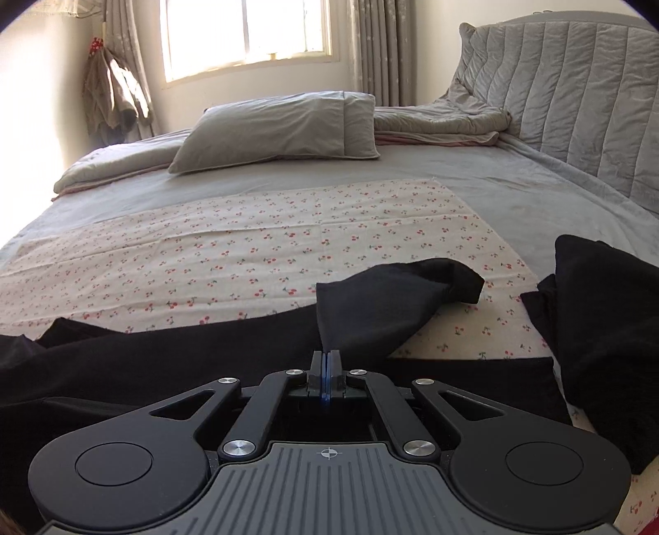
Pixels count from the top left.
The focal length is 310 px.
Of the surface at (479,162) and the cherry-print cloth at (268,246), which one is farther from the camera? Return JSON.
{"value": "surface at (479,162)"}

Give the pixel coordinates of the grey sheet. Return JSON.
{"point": [514, 185]}

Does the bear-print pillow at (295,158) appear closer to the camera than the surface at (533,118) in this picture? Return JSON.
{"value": null}

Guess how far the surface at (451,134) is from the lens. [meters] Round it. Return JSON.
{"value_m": 0.98}

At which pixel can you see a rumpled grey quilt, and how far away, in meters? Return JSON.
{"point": [440, 119], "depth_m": 0.99}

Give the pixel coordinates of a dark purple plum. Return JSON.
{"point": null}

